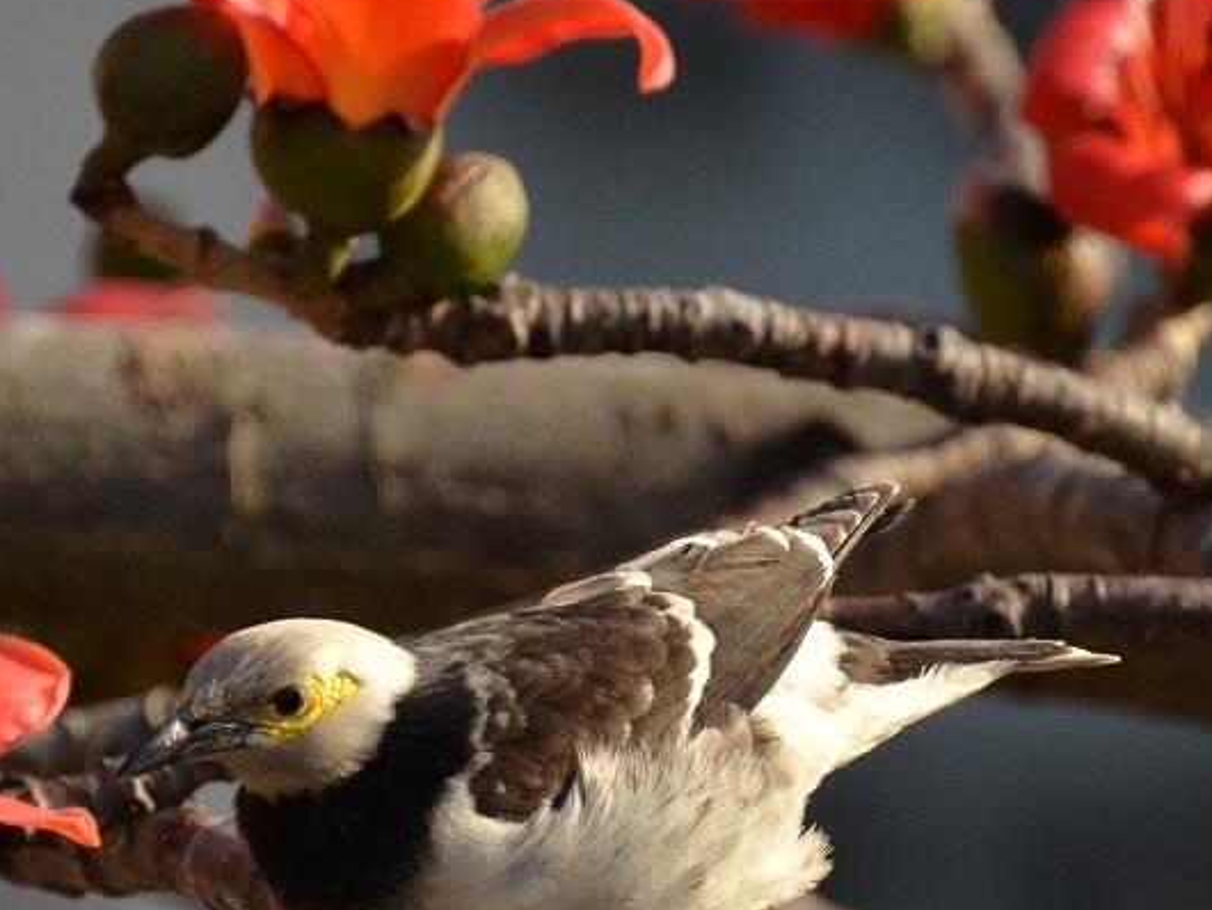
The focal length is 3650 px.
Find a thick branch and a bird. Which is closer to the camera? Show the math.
Thick branch: pixel (232, 501), depth ≈ 124.6 cm
Bird: pixel (572, 771), depth ≈ 93.4 cm
Comparison: 93.4 < 124.6
Closer: bird
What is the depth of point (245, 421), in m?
1.249
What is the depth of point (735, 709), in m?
0.974
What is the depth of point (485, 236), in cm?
95.3
